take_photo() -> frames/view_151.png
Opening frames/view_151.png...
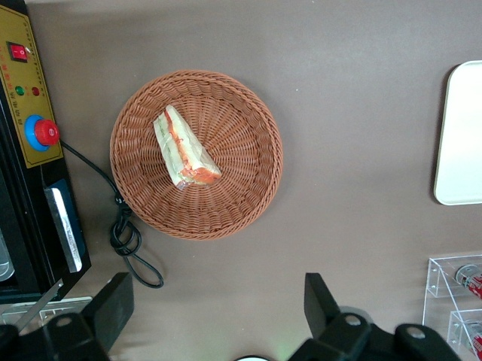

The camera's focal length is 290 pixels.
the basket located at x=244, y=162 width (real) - 11.4 inches.
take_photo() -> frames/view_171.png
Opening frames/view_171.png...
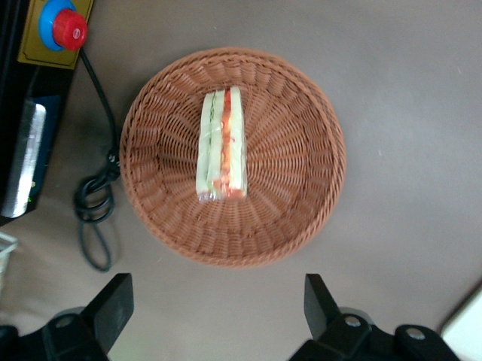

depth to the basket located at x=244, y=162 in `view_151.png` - 21.2 inches.
